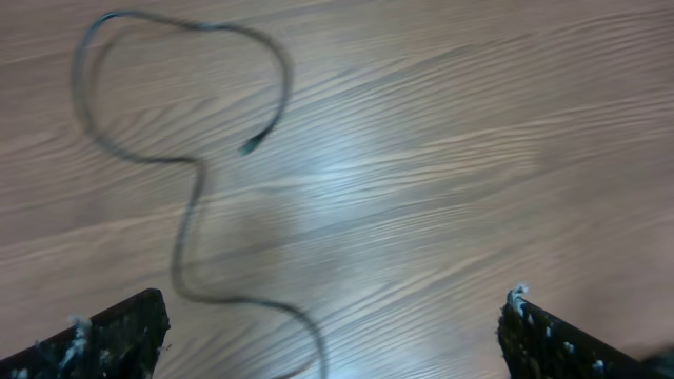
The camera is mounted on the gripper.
### Less than 40in from the camera: is that where the point at <440, 162> is?
Yes

### Distance of the point at <440, 162> relative to the point at <183, 202>?
Estimated: 13.2in.

### Determine whether the point at <262, 343> is positioned at a distance of less than 10in from the camera.
No

### Which is farther from the spot the photo was taken from, the point at <544, 251> or the point at <78, 158>?
The point at <544, 251>.

### Work out how far the point at <544, 251> is from the point at <114, 67>.
That's roughly 24.2in.

### Give the 3D distance separating the point at <78, 158> and the point at <74, 286>.
6.0in or so.

### The point at <183, 202> — depth?
Estimated at 16.5in.

